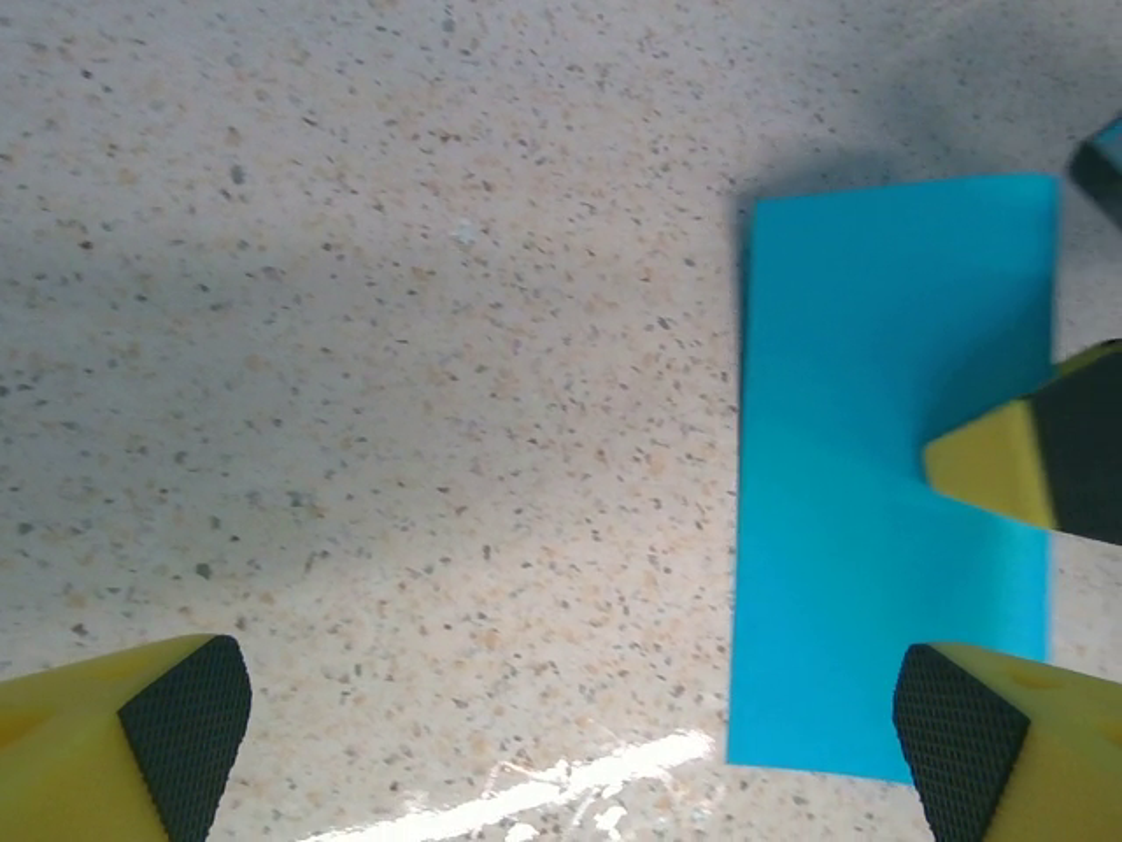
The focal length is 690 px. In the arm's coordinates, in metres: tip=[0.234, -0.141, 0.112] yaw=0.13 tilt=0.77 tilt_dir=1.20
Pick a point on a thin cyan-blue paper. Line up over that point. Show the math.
Thin cyan-blue paper: at (898, 302)
Going straight down, the gripper lands at: (411, 606)
Error right in the image: about 0.140 m
Error up in the image: about 0.094 m
Image right, in the arm's axes = (cos(yaw), sin(yaw)) = (cos(0.13), sin(0.13)) = (0.992, 0.130)
Image up, in the arm's axes = (-sin(yaw), cos(yaw)) = (-0.130, 0.992)
Move = error right * image right + error up * image up = 0.140 * (0.992, 0.130) + 0.094 * (-0.130, 0.992) = (0.127, 0.111) m
New position = tip + move = (0.234, -0.141) + (0.127, 0.111) = (0.361, -0.030) m
Length of the move = sqrt(0.127^2 + 0.111^2) = 0.169 m
Lined up before moving (within 0.02 m)? 0.169 >= 0.02, so no
